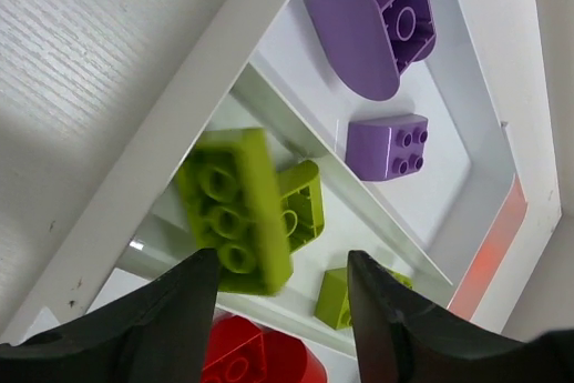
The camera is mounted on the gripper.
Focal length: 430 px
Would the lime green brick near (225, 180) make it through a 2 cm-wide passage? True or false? False
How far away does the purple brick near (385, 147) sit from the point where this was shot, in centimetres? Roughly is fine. 24 cm
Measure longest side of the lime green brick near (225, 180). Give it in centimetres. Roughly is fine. 6 cm
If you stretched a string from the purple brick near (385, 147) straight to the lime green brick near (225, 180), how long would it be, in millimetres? 114 mm
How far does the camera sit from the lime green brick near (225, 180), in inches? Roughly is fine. 6 in
